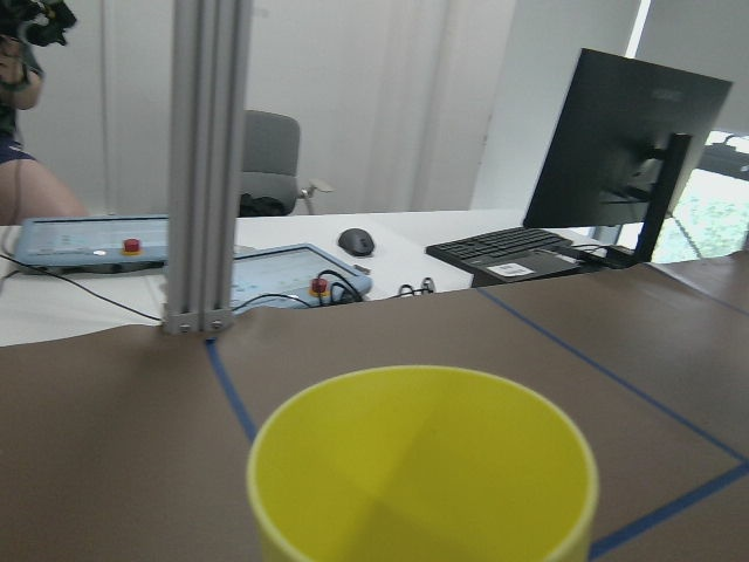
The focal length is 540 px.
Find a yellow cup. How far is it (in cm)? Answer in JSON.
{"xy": [389, 463], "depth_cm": 13.7}
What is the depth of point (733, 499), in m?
0.442
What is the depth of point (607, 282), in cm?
89.0
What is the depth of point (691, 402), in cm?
57.8
